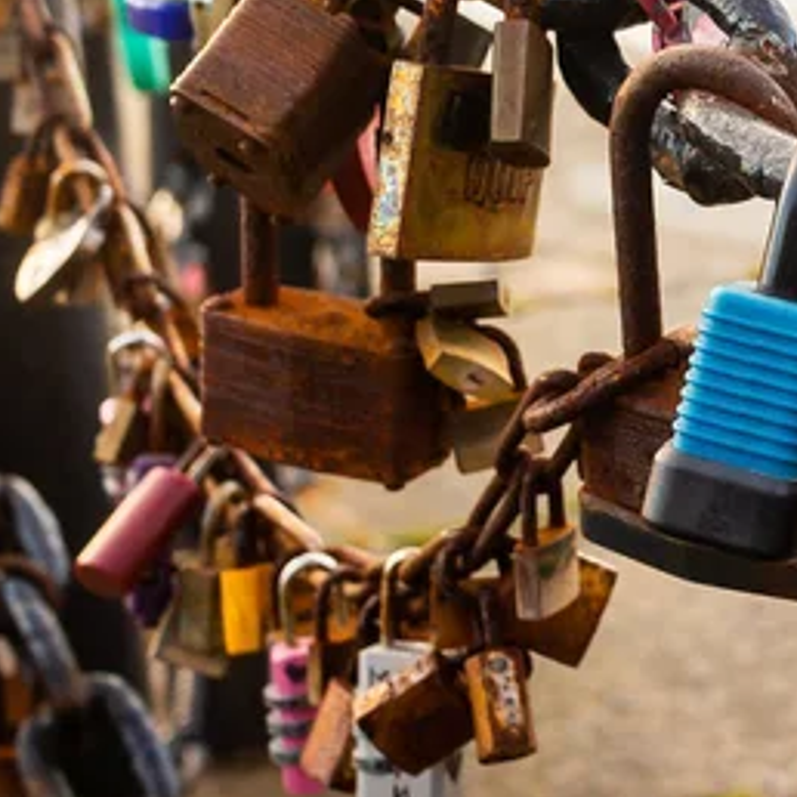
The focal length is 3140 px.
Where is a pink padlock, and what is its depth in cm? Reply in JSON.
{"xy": [291, 681], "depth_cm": 75.0}
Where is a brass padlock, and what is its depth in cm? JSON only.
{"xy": [313, 44], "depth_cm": 60.7}
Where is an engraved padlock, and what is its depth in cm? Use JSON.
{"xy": [449, 131], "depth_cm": 60.9}
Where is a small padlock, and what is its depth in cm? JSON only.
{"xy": [780, 384], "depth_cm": 51.8}
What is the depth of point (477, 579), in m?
0.67
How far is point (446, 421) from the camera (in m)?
0.65
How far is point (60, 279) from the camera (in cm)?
80.6
